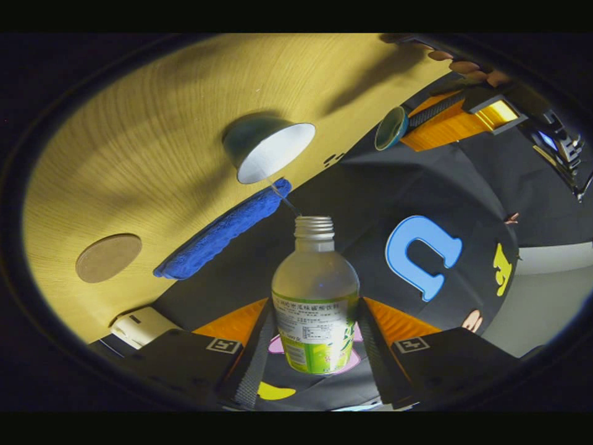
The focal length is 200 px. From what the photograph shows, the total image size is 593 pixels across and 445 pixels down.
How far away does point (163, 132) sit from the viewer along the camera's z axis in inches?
3.48

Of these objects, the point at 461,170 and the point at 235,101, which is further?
the point at 461,170

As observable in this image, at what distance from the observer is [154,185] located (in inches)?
5.02

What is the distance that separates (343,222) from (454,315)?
23.05 inches

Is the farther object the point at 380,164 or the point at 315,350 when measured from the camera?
the point at 380,164

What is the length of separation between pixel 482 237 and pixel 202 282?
0.89m

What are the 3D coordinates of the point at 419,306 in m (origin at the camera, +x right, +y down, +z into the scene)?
(0.380, 0.303, 0.479)

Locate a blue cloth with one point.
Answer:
[223,229]

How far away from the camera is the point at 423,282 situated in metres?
0.49

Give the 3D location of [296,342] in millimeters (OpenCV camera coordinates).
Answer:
(-2, 87, 106)

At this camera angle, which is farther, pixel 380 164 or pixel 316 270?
pixel 380 164

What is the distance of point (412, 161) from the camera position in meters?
0.51

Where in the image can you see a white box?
[139, 326]

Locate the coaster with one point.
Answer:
(107, 256)

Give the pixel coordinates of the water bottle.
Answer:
(315, 290)

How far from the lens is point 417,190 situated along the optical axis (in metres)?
0.52

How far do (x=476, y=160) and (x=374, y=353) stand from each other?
0.71 m

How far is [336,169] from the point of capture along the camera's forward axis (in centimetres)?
61.1

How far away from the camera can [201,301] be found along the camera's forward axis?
0.45m

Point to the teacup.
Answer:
[269,148]

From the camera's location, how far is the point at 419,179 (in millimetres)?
514

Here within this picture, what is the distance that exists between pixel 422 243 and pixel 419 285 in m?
0.15
